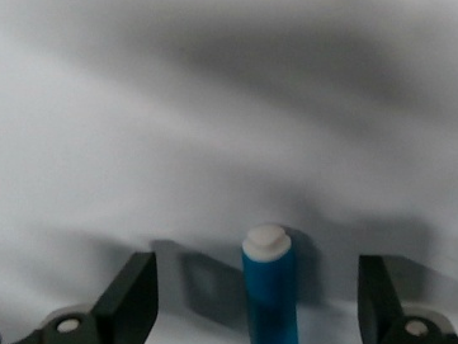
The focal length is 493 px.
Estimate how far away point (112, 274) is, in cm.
16.7
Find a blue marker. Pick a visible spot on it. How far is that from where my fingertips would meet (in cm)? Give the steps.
Where the fingertips would meet: at (261, 279), depth ~ 16.4 cm
Blue marker: at (272, 328), depth ~ 15.5 cm
Forward = object depth - fingertip depth = 15.5 - 16.4 = -0.9 cm
Right of the fingertips ~ 0.4 cm
Down from the fingertips ~ 1.3 cm
Straight-line distance = sqrt(forward**2 + right**2 + down**2) = sqrt((-0.9)**2 + 0.4**2 + 1.3**2) = 1.6 cm
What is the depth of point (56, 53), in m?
0.15
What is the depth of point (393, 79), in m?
0.14
